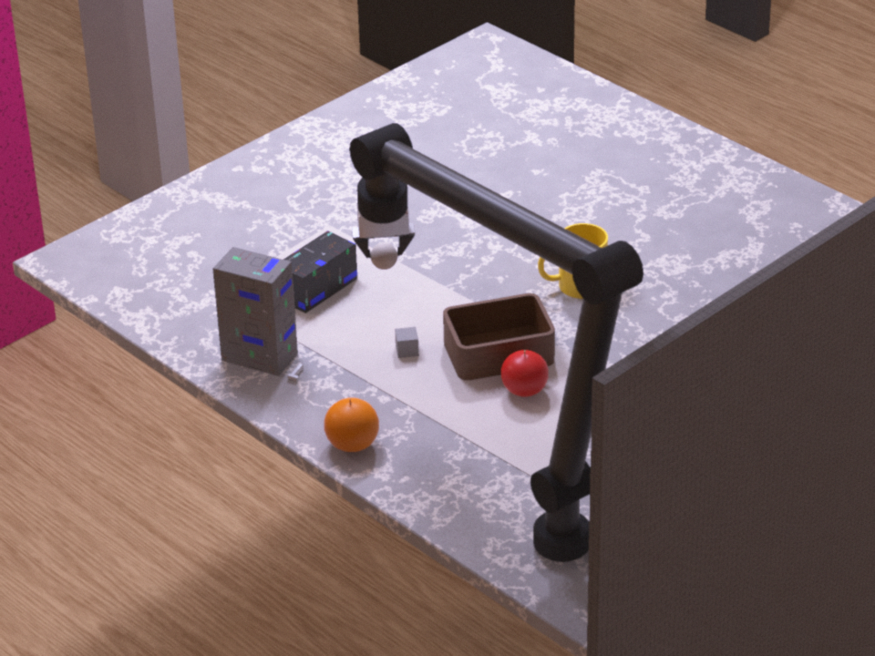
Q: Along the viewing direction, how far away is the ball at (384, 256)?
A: 346 centimetres
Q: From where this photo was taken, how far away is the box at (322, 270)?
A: 380 centimetres
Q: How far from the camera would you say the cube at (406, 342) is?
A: 370 centimetres
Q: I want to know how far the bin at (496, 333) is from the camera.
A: 376 centimetres
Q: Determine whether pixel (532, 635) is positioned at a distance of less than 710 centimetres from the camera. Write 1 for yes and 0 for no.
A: 1
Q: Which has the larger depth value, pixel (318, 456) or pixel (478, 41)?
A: Pixel (478, 41)
